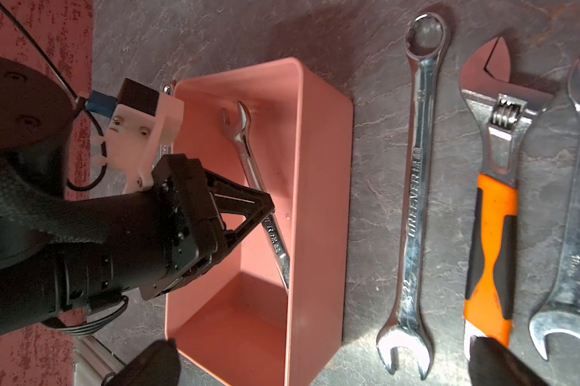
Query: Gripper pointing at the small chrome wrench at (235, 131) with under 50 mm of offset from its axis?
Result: Nope.
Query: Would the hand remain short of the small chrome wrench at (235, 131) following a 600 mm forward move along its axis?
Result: Nope.
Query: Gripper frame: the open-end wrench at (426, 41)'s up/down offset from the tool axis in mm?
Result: 68 up
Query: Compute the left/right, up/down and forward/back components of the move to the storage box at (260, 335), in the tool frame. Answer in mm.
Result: 60 left, 184 down, 155 forward
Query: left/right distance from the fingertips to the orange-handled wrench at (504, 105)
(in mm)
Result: 119 right
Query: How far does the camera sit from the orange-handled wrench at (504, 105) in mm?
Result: 205
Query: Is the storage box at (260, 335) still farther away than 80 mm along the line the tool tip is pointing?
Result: Yep.
